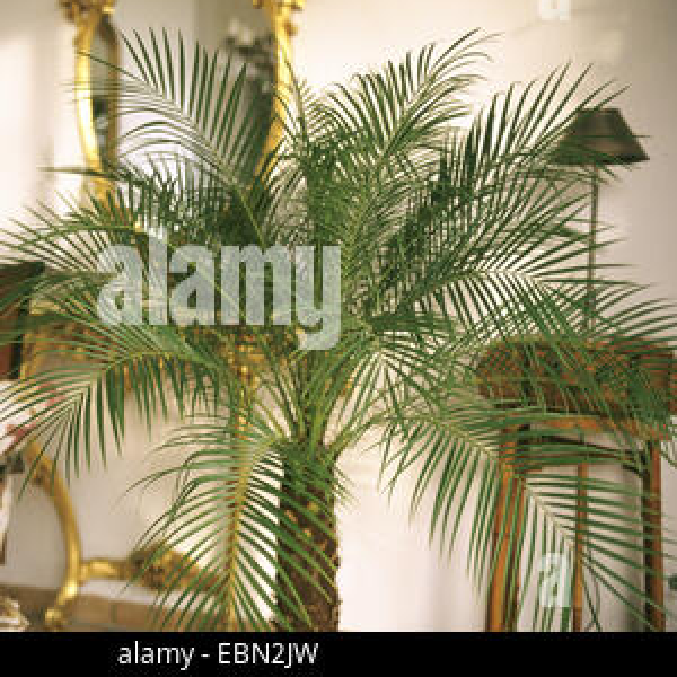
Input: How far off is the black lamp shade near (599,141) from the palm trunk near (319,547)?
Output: Measured in 3D, the distance from the palm trunk near (319,547) to the black lamp shade near (599,141) is 0.96 m.
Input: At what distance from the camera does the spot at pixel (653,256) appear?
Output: Measured from the camera, the spot at pixel (653,256) is 2.07 m away.
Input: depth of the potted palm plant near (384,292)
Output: From the look of it, the potted palm plant near (384,292) is 1.70 m from the camera.
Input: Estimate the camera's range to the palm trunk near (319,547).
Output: The palm trunk near (319,547) is at a depth of 1.75 m.
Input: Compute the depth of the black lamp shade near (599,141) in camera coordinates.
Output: In camera coordinates, the black lamp shade near (599,141) has a depth of 1.88 m.
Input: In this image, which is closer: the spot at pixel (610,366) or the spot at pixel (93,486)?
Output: Of the spot at pixel (610,366) and the spot at pixel (93,486), the one in front from the camera's view is the spot at pixel (610,366).
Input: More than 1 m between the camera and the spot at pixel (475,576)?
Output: Yes
